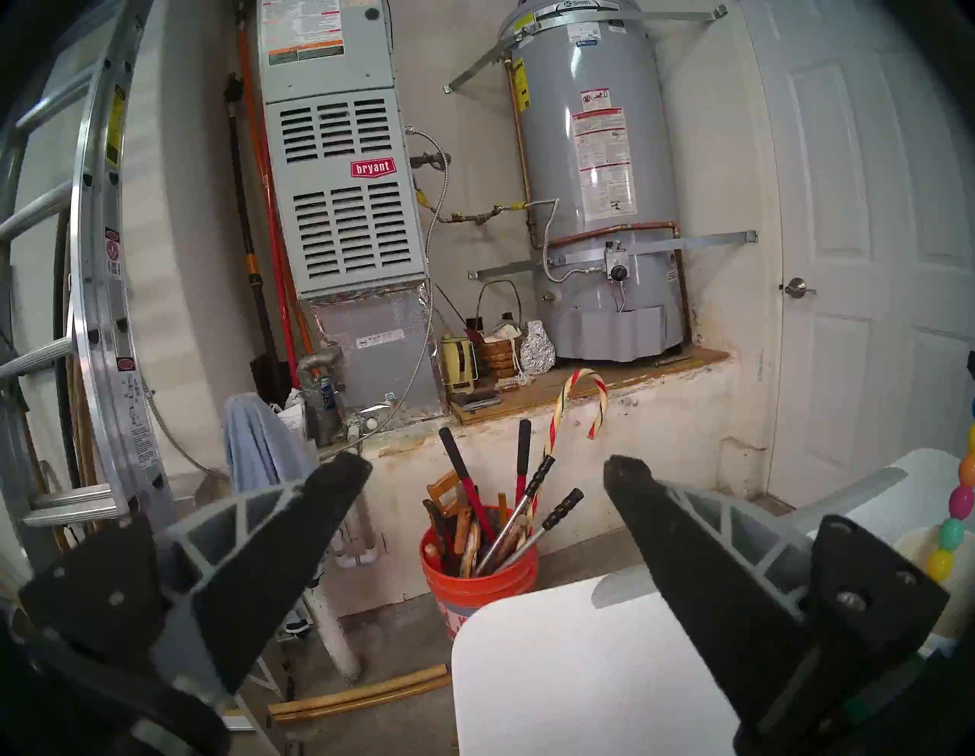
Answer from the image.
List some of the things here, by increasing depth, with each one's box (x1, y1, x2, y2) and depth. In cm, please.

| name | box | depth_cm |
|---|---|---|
| blue towel | [224, 393, 316, 493] | 70.0 |
| orange bucket | [419, 529, 538, 638] | 86.2 |
| wooden stick | [454, 506, 473, 556] | 101.3 |
| gray water heater | [500, 0, 684, 362] | 118.8 |
| wicker basket | [476, 336, 524, 378] | 143.3 |

